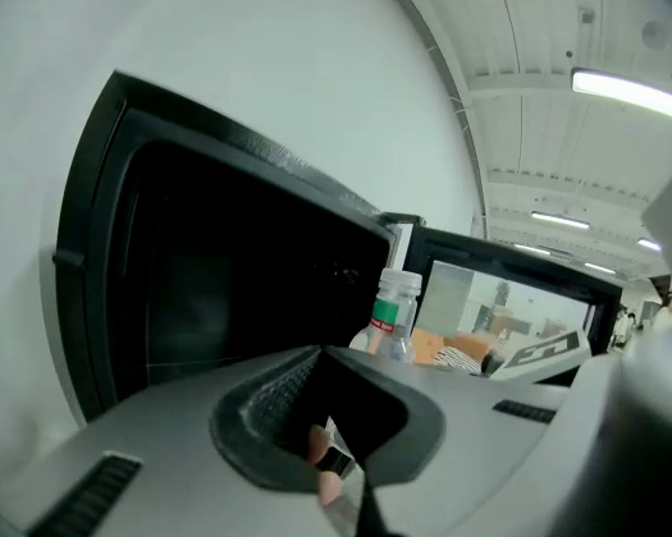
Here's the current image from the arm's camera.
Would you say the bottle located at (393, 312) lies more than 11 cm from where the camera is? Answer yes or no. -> yes
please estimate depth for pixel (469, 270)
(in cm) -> I'd say 26.3 cm.
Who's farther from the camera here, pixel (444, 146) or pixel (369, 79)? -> It would be pixel (444, 146).
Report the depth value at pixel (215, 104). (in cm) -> About 30.0 cm.
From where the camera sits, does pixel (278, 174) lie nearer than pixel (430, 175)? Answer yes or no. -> yes
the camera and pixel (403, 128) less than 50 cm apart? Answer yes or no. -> no
